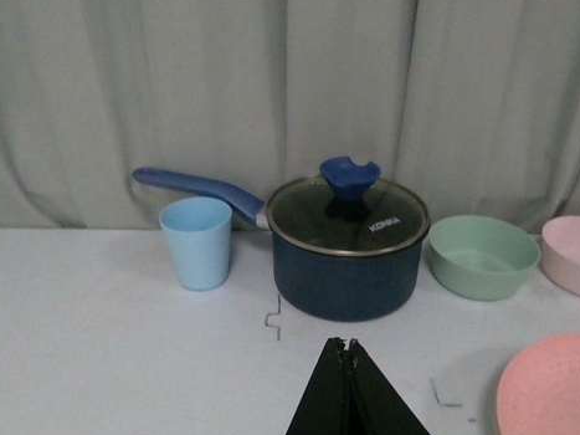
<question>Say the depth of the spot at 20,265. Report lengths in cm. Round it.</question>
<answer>Looking through the camera, the spot at 20,265 is about 58 centimetres away.</answer>
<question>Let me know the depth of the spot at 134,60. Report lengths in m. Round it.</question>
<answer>The spot at 134,60 sits 0.52 metres from the camera.</answer>
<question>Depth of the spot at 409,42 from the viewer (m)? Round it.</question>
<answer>Relative to the camera, the spot at 409,42 sits at a depth of 0.50 metres.</answer>
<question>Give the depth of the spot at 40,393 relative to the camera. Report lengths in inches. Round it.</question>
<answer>The distance from the camera to the spot at 40,393 is 17 inches.</answer>
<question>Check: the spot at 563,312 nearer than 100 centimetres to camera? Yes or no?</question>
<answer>Yes.</answer>
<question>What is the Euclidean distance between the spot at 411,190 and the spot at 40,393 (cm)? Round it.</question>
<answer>A string stretched from the spot at 411,190 to the spot at 40,393 would measure 42 centimetres.</answer>
